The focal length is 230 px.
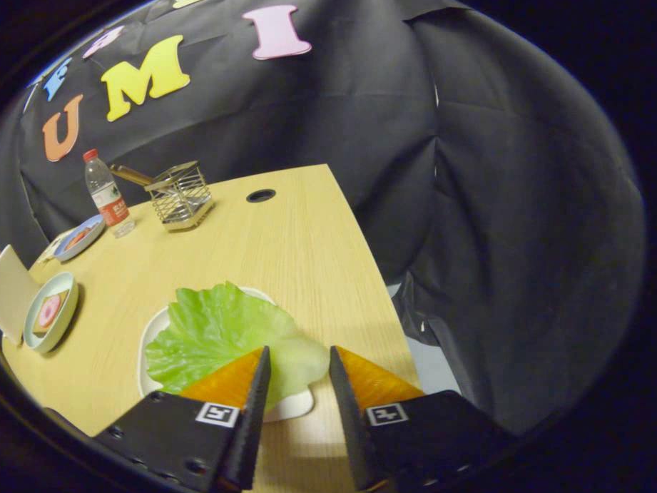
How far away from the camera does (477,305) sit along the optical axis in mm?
538

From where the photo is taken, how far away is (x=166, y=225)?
32.1 centimetres

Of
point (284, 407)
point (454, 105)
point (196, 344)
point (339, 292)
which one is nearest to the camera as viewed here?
point (284, 407)

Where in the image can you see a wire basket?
(182, 196)

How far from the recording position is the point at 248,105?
513mm

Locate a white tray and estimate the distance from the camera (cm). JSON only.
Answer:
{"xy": [290, 407], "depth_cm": 10.8}

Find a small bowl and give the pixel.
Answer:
(51, 313)

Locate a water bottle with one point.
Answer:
(106,192)

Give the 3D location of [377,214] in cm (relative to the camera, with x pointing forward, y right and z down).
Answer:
(78.7, 17.4, -12.8)

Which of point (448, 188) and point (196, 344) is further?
point (448, 188)

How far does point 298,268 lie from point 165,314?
14.6 centimetres

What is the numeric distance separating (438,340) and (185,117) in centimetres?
120.9

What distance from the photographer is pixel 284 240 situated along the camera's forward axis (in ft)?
0.934

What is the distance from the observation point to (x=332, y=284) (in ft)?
0.710

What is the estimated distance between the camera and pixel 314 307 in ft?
0.635

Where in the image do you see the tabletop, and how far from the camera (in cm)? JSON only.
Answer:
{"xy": [284, 250], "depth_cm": 26.9}

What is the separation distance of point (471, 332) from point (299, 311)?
0.642 m

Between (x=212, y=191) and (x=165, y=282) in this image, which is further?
(x=212, y=191)

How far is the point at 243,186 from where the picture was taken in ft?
1.537

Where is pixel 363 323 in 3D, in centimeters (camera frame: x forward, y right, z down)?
(17.6, 2.9, 7.1)

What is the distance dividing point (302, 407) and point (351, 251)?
0.611 feet

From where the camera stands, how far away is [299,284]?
0.220m
